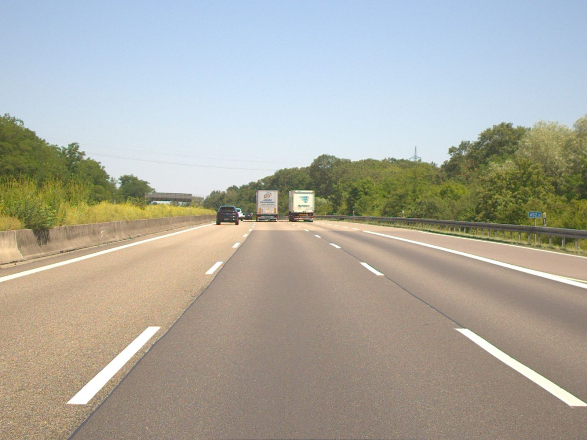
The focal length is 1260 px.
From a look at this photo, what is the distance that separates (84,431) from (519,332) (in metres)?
7.99

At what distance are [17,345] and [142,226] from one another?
47.0m

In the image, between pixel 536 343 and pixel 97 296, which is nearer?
pixel 536 343

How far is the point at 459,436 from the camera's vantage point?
8.27m

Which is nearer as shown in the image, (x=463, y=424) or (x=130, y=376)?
(x=463, y=424)

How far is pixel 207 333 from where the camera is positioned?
14.9 meters

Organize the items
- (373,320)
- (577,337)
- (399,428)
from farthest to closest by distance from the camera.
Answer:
1. (373,320)
2. (577,337)
3. (399,428)

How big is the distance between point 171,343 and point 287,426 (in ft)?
16.8

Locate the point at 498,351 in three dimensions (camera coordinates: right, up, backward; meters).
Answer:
(2.19, -1.40, -13.45)

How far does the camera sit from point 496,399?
9.98 m

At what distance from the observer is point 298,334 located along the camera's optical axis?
14703 mm

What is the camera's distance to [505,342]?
1413 cm

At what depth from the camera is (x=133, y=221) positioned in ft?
185

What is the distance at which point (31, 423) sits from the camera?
8605 mm

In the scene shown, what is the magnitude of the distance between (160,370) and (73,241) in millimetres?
29510

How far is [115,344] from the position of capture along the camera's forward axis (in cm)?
1357

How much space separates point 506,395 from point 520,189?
6889 cm

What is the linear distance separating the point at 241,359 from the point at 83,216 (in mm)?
32069

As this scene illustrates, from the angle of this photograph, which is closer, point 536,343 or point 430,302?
point 536,343

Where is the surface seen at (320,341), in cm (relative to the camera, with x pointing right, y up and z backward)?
(30, -134, -1390)

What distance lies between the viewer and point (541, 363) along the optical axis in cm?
1228

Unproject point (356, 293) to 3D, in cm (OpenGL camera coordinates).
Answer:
(106, -124, -2126)

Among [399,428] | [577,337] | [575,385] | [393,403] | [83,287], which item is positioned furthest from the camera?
[83,287]
